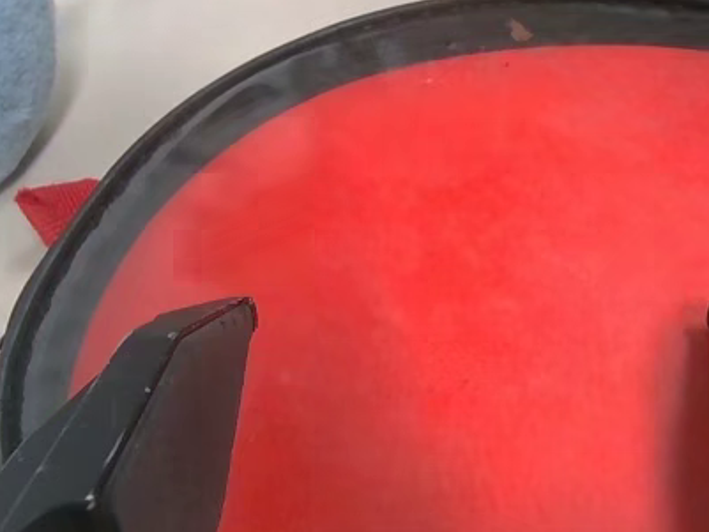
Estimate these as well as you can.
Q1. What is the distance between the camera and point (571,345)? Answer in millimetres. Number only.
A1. 107

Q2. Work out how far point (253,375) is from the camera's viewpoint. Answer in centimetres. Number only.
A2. 11.8

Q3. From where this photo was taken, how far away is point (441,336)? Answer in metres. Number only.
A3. 0.113

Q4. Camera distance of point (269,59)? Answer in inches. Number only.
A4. 6.3

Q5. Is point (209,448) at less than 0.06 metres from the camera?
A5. no

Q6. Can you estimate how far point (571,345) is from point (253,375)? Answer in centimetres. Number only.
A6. 5.2

